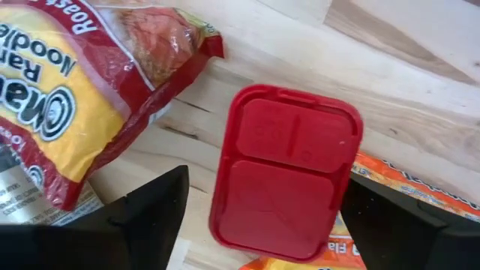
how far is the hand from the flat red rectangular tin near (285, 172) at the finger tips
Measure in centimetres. Roughly 2.3 centimeters
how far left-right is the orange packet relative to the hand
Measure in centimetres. Right by 5.5 centimeters
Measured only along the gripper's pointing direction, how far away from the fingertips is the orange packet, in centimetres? Roughly 2.0 centimeters
